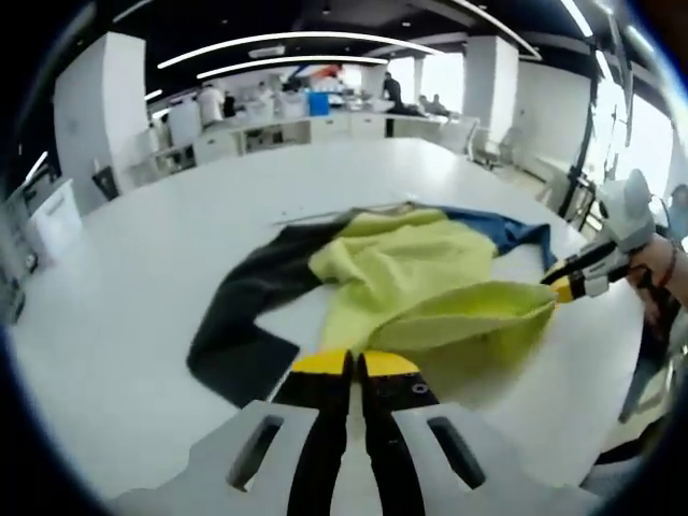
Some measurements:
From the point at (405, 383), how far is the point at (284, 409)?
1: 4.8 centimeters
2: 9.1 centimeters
1: 4.8 centimeters
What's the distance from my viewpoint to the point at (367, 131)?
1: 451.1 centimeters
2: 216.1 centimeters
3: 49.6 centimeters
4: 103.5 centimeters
2: 216.1 centimeters
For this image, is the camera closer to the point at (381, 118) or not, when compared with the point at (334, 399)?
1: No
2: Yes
1: No
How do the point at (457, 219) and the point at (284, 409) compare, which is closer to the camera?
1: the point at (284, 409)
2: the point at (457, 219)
1: the point at (284, 409)
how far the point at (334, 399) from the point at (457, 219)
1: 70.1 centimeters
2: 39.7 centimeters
2: 39.7 centimeters
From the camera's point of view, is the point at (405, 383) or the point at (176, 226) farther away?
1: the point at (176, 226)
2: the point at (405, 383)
1: the point at (176, 226)
